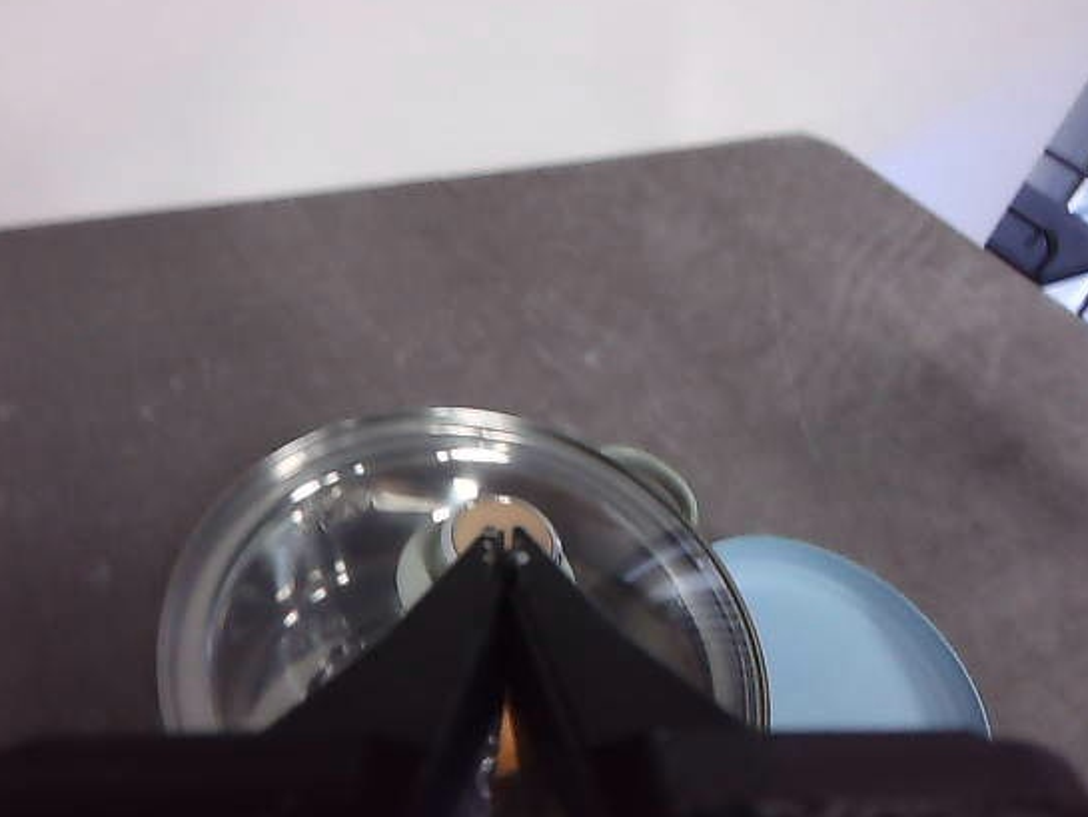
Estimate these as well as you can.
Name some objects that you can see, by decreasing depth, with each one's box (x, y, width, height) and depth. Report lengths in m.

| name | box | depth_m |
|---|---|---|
| light blue plate | [713, 535, 277, 200] | 0.566 |
| round container | [158, 408, 611, 323] | 0.396 |

